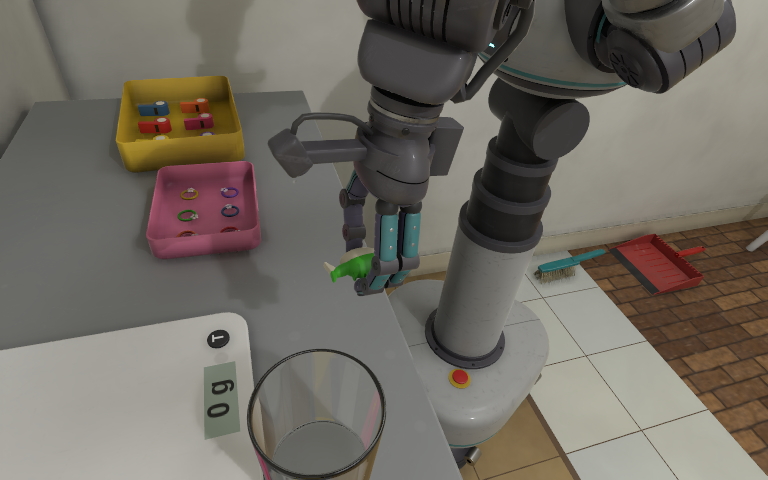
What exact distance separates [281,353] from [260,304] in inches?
2.42

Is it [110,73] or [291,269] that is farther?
[110,73]

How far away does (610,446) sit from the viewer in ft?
3.762

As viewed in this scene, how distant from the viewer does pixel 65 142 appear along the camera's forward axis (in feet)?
2.037

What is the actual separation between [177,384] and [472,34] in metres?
0.317

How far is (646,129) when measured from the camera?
1439 mm

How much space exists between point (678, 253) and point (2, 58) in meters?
1.980

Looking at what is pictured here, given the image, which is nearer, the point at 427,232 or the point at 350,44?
the point at 350,44

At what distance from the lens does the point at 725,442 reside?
1.181 meters

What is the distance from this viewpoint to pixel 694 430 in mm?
1199

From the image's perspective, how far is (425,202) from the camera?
1359 millimetres

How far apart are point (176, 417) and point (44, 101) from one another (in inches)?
25.26

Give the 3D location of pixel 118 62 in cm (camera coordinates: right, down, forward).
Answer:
(-52.0, -34.7, 88.0)

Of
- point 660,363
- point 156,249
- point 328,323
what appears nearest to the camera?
point 328,323

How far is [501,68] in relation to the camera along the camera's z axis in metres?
0.582

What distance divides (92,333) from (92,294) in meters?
0.049

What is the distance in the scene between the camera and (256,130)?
0.690 m

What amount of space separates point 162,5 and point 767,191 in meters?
2.303

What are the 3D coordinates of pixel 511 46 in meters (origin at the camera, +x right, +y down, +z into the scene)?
(0.057, -0.087, 0.203)

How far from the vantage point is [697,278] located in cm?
159.8

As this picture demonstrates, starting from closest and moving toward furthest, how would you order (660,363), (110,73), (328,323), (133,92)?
(328,323), (133,92), (110,73), (660,363)

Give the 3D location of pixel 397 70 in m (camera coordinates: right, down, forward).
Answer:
(0.006, -0.076, 0.202)

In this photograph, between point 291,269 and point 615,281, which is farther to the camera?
point 615,281
